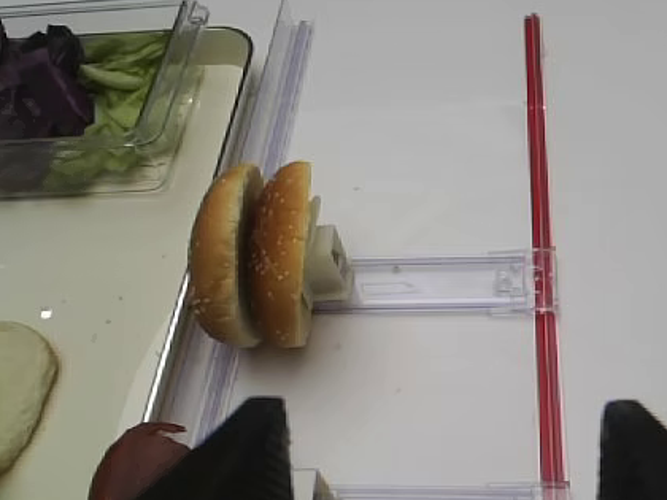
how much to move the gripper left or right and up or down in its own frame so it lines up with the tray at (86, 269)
Left by 0.202 m and down by 0.102 m.

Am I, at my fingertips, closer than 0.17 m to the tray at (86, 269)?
Nope.

